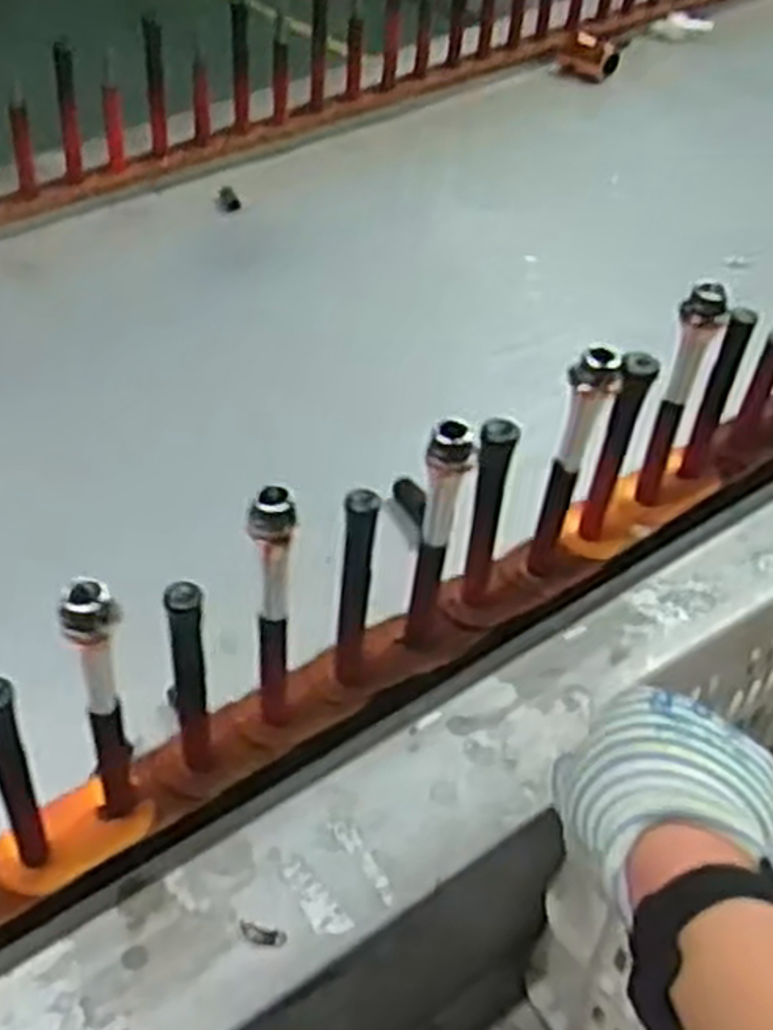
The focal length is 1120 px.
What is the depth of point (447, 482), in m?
0.589
